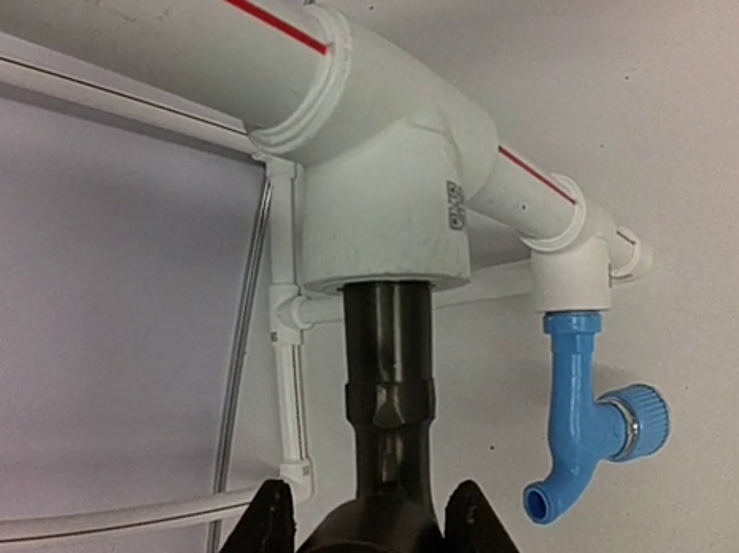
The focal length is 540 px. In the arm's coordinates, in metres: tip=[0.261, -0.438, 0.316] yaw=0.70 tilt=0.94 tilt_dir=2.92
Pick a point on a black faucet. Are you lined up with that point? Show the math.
Black faucet: at (386, 380)
Going straight down, the gripper lands at: (377, 499)
Gap right in the image ≈ -0.003 m
Gap up in the image ≈ 0.023 m
Image right, in the arm's axes = (cos(yaw), sin(yaw)) = (cos(0.70), sin(0.70)) = (0.765, 0.644)
Image up, in the arm's axes = (-sin(yaw), cos(yaw)) = (-0.644, 0.765)
Move = gap right · image right + gap up · image up = -0.003 · (0.765, 0.644) + 0.023 · (-0.644, 0.765) = (-0.017, 0.016) m
Target = tip + move = (0.261, -0.438) + (-0.017, 0.016) = (0.244, -0.422) m
Length of the move = √((-0.017)² + 0.016²) = 0.023 m
Lined up (within 0.02 m)? 0.023 ≥ 0.02, so no
